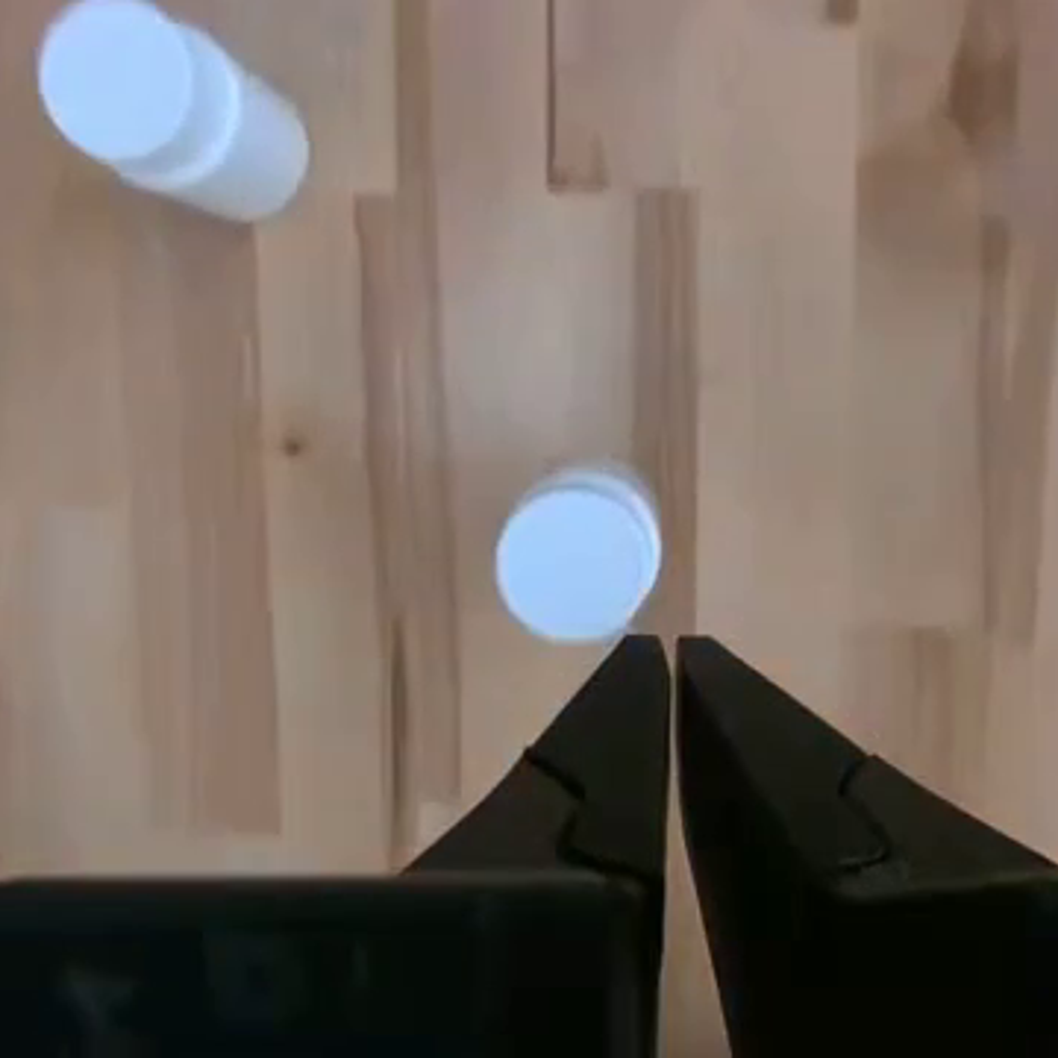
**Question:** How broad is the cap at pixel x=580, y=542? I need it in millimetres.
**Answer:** It measures about 37 mm.

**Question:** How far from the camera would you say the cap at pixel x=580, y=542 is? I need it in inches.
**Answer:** 8.5 in or so.

